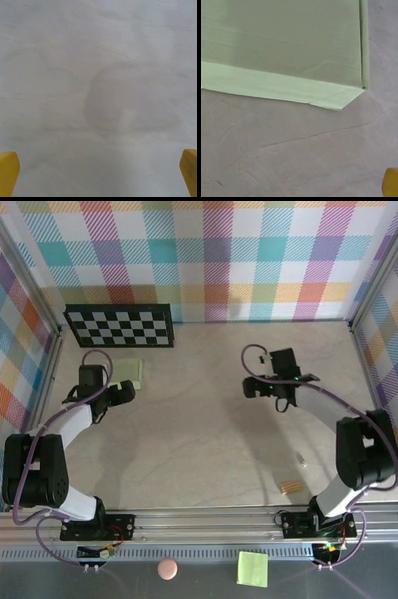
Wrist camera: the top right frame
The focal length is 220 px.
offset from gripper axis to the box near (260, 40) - left by 0.009 m and up by 0.045 m
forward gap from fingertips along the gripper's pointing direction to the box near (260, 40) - 0.081 m
